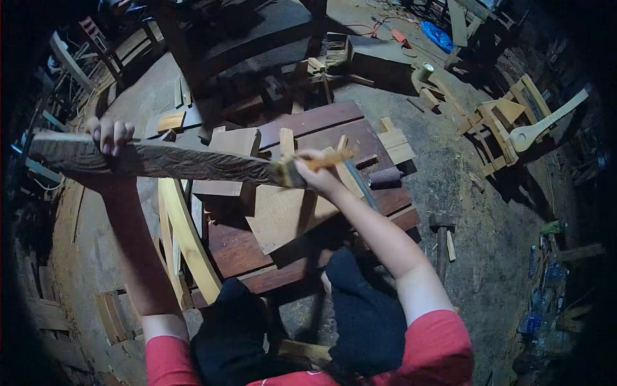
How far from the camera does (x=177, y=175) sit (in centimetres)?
20.3

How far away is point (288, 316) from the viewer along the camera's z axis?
0.580 metres

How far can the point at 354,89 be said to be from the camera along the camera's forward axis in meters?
0.809

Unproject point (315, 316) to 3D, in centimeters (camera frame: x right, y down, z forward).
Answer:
(2.1, 40.0, 57.9)

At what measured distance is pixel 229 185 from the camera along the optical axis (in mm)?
476

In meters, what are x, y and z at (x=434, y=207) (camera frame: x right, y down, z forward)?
(0.507, 0.040, 0.688)

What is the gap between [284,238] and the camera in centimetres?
49.3

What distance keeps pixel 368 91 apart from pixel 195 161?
0.858 metres

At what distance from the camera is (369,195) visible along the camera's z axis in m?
0.588

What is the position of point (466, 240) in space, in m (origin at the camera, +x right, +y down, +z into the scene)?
(0.698, 0.189, 0.654)

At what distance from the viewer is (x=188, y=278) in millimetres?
520

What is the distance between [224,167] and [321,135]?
44.7 centimetres

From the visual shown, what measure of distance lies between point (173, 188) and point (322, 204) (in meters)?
0.462

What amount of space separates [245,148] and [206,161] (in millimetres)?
300

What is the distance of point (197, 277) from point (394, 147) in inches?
31.27

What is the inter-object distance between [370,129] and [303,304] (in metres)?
0.654

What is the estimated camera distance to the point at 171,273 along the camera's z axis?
485mm

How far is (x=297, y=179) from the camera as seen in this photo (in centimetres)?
39.7
